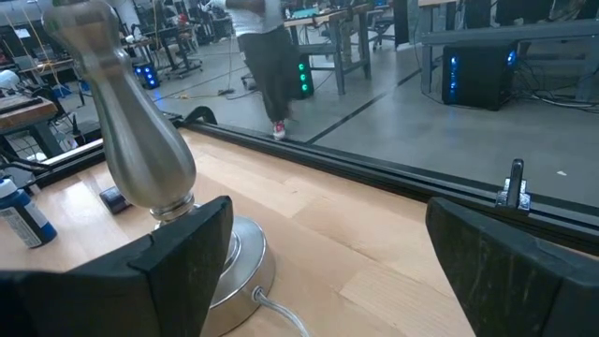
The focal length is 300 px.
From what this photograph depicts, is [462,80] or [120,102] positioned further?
[462,80]

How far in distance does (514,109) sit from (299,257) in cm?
232.0

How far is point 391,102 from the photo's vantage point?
8.255 ft

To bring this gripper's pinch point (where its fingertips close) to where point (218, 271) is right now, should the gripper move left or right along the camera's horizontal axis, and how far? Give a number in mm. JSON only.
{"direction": "left", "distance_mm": 36}

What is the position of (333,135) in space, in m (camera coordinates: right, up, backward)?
(0.238, 0.242, -2.152)

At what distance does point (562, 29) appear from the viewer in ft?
5.775

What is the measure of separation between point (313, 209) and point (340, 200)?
34 mm

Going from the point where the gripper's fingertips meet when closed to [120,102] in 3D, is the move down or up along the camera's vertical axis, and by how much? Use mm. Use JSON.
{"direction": "up", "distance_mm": 63}

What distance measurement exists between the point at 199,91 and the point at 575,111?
3328 mm

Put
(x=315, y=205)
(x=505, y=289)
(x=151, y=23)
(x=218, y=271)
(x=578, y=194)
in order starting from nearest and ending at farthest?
(x=505, y=289)
(x=218, y=271)
(x=315, y=205)
(x=578, y=194)
(x=151, y=23)

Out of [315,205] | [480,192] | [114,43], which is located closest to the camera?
[114,43]

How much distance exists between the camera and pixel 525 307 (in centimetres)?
6.4

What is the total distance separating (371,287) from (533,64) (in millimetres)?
2810

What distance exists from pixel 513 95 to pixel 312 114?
4.943 ft

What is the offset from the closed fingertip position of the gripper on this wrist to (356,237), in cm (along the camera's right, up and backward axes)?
(4.6, -5.0, -19.6)

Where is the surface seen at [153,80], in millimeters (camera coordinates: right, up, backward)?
(-1811, 1086, -3691)

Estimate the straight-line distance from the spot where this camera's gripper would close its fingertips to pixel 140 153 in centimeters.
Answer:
16.1

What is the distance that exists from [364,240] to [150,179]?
201mm

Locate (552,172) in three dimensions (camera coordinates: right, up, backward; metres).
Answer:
(1.196, -0.017, -1.414)

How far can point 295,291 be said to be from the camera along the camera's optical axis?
26.7 cm

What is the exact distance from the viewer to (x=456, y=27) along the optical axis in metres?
2.291

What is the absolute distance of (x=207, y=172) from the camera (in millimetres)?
503

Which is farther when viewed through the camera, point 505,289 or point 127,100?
point 127,100

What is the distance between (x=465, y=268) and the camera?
0.274 feet

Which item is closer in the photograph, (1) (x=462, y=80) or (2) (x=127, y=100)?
(2) (x=127, y=100)

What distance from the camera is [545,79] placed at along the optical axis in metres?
2.294

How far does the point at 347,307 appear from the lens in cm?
24.4
